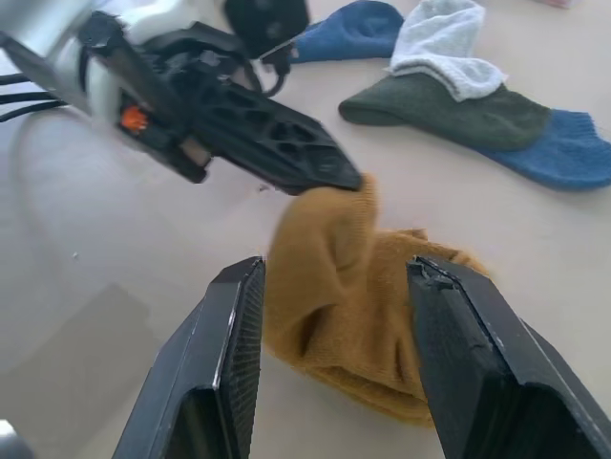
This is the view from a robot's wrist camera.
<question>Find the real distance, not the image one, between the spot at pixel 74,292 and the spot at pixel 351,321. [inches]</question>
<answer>approximately 6.1in</answer>
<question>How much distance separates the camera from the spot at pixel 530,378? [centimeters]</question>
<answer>approximately 5.5cm</answer>
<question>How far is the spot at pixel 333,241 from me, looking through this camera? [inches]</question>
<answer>approximately 5.3in</answer>
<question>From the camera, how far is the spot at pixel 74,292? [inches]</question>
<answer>approximately 8.3in</answer>
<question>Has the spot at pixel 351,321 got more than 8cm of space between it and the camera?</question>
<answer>yes</answer>
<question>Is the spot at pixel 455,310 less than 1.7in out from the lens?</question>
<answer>no</answer>
